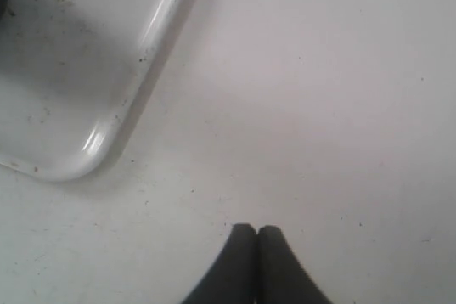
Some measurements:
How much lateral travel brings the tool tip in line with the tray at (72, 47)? 12.6 cm left.
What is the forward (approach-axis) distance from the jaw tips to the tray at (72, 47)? Roughly 20.2 cm.
